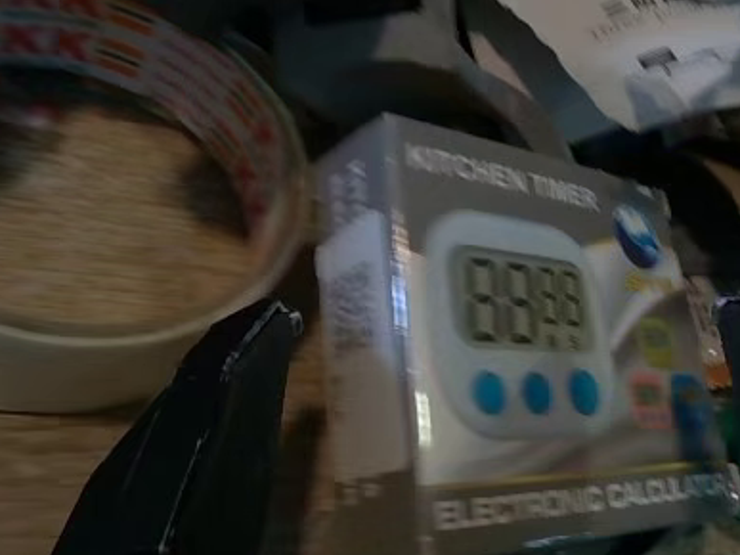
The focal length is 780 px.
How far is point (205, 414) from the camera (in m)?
0.077
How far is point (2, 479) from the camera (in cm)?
11.9
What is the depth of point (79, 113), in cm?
17.1
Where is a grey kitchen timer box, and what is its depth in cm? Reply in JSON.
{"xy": [522, 351], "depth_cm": 13.7}
